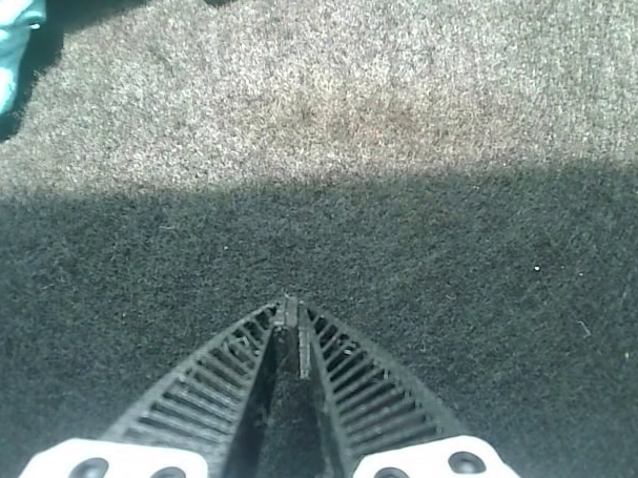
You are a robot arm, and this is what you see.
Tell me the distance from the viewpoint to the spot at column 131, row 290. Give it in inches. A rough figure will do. I'd estimate 6 in.
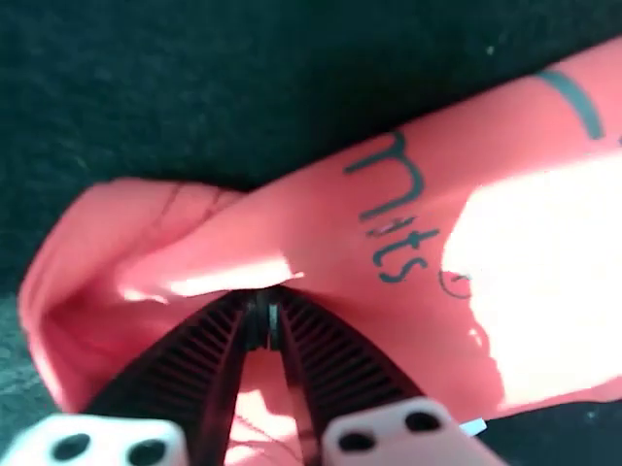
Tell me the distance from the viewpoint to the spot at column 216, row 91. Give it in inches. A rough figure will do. I'd estimate 4 in.
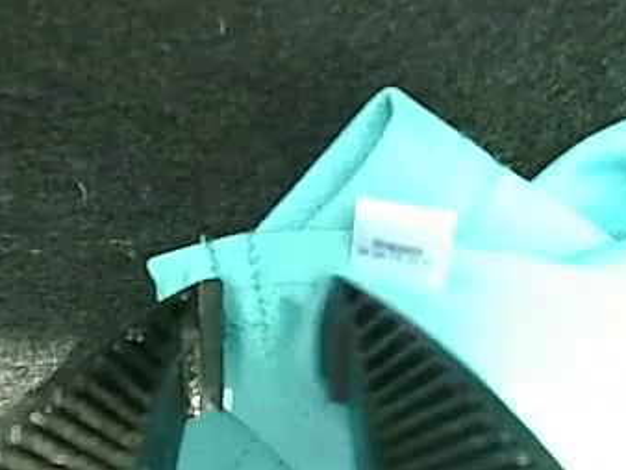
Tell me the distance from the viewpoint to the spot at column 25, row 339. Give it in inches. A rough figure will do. I'd estimate 5 in.
